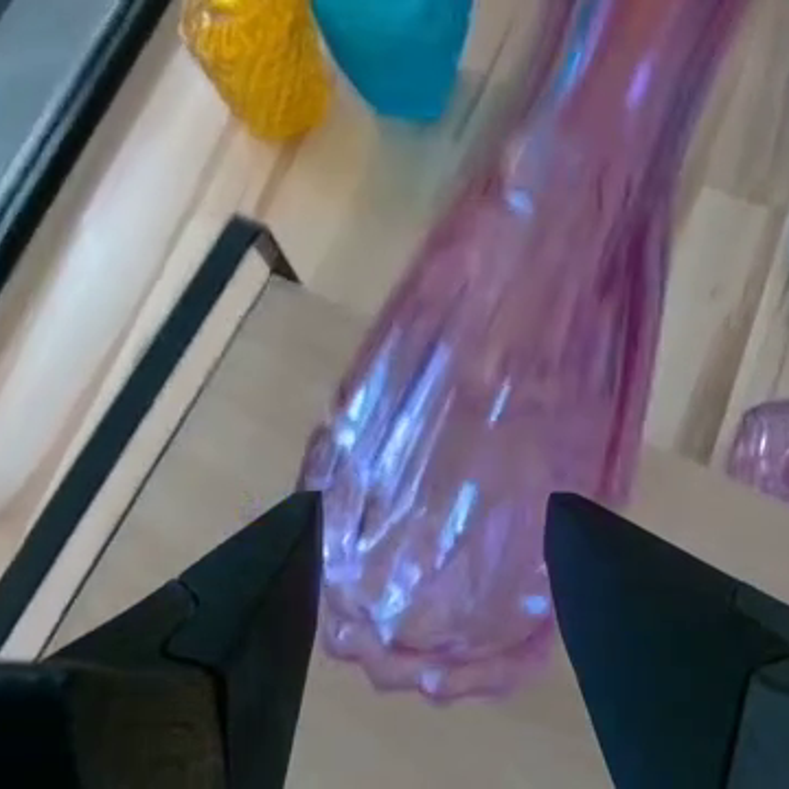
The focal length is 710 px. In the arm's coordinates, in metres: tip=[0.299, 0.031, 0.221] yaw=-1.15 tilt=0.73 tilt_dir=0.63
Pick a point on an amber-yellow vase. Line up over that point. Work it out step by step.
Amber-yellow vase: at (250, 36)
Where the gripper would land: (499, 620)
Error right in the image ≈ -0.104 m
Error up in the image ≈ 0.279 m
Image right, in the arm's axes = (cos(yaw), sin(yaw)) = (cos(-1.15), sin(-1.15)) = (0.408, -0.913)
Image up, in the arm's axes = (-sin(yaw), cos(yaw)) = (0.913, 0.408)
Move = error right * image right + error up * image up = -0.104 * (0.408, -0.913) + 0.279 * (0.913, 0.408) = (0.212, 0.209) m
New position = tip + move = (0.299, 0.031) + (0.212, 0.209) = (0.511, 0.240) m
Distance to move = sqrt(0.212^2 + 0.209^2) = 0.298 m
Lined up to begin with (within 0.02 m)? 0.298 >= 0.02, so no
